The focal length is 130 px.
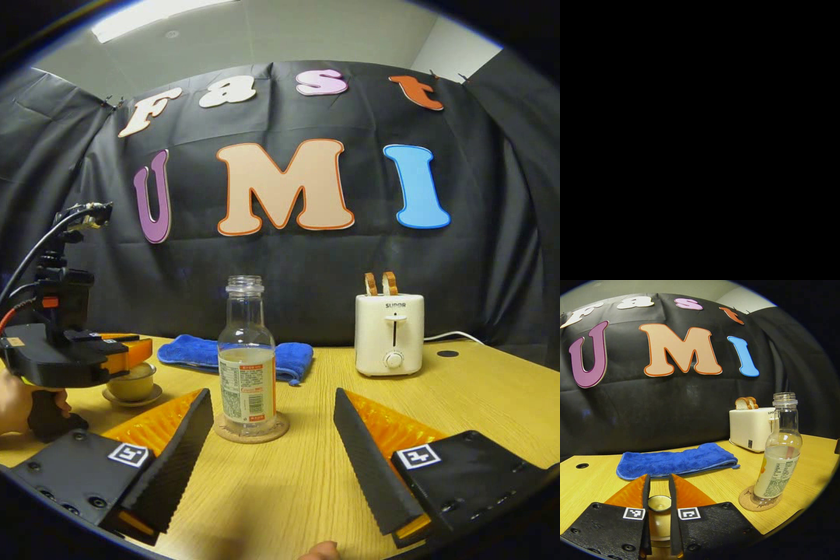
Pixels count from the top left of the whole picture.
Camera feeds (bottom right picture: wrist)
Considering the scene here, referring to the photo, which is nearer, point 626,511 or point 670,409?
point 626,511

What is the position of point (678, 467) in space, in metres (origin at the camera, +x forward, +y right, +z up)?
(0.277, -0.045, -0.128)

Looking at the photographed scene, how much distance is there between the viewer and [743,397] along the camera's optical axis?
0.599 meters

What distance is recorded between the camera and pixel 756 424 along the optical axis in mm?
369

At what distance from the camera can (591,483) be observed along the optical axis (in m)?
0.190

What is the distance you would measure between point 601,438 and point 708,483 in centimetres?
45.7

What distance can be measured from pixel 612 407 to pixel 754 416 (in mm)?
515

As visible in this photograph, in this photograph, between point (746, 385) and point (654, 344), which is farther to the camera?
point (746, 385)

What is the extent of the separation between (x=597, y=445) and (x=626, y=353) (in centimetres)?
47.4

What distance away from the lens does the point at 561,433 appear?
291mm

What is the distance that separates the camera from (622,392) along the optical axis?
1.322 ft

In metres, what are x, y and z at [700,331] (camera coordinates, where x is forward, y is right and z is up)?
(0.493, 0.050, 0.502)

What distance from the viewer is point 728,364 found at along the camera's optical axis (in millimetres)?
562

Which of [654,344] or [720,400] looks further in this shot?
[720,400]

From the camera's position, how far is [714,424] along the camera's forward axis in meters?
0.562

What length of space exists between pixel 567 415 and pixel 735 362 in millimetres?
861

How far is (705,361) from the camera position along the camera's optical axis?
0.509 meters
